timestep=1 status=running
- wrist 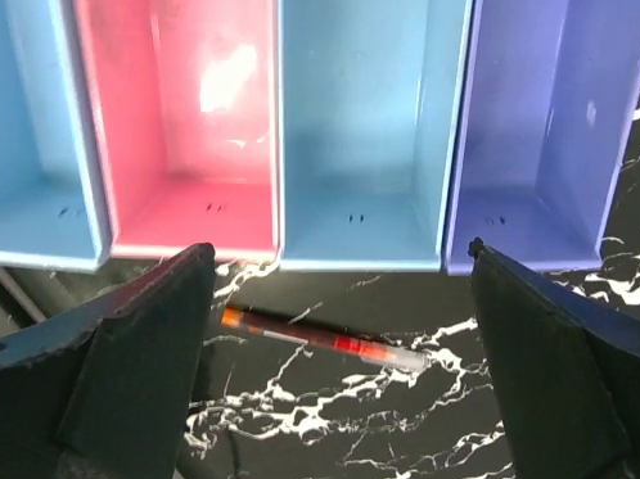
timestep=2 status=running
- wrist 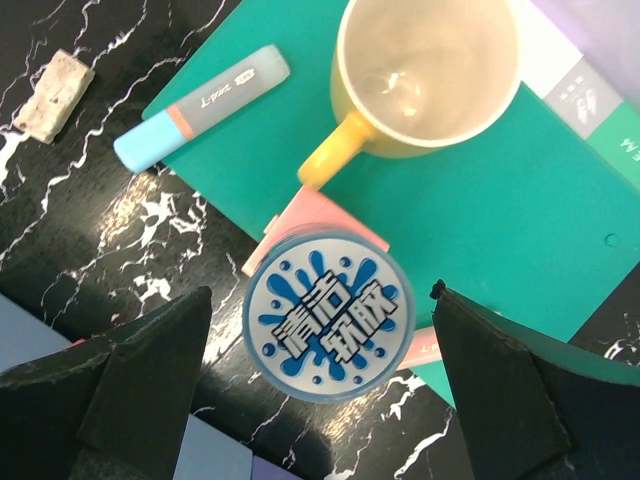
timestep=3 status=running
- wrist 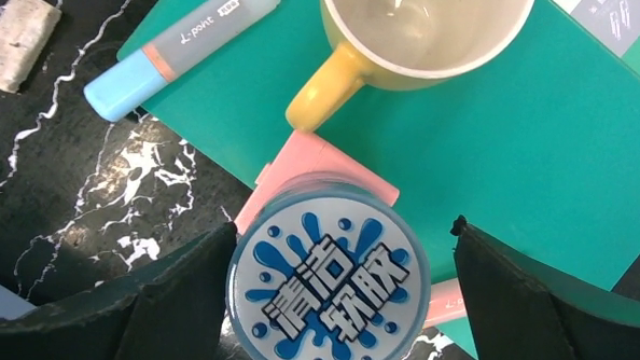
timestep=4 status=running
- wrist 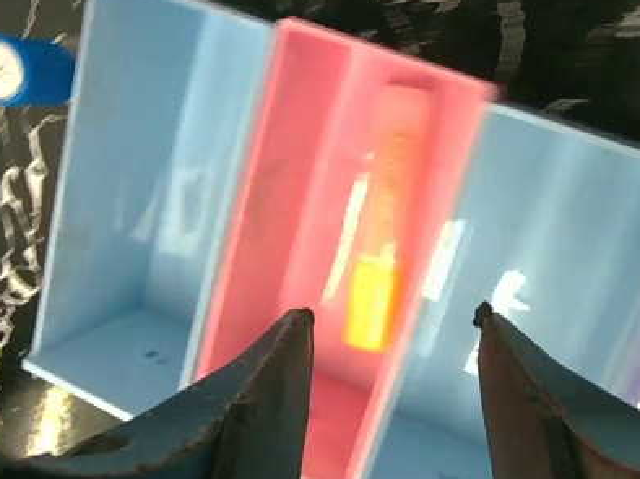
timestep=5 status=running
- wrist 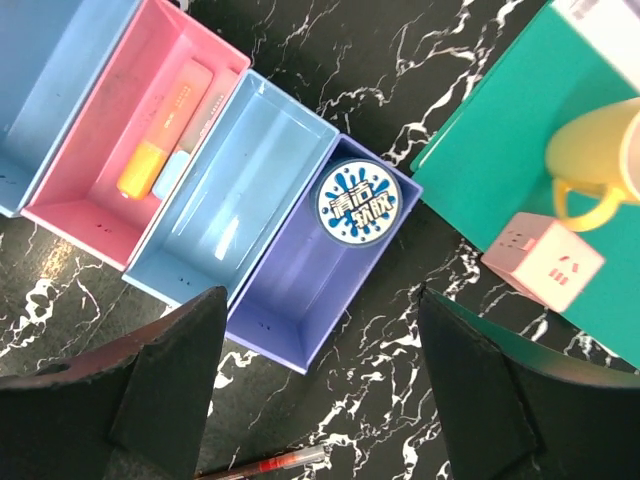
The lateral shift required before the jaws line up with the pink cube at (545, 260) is eighteen centimetres to the right.
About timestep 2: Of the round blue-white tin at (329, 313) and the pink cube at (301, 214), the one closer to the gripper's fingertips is the round blue-white tin.
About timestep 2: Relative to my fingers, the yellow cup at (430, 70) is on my right.
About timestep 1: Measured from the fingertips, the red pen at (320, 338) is twenty centimetres away.
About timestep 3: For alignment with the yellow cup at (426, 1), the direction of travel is right.
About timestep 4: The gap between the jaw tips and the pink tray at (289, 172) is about thirteen centimetres.
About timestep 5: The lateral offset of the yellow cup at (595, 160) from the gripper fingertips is twenty-one centimetres to the right.
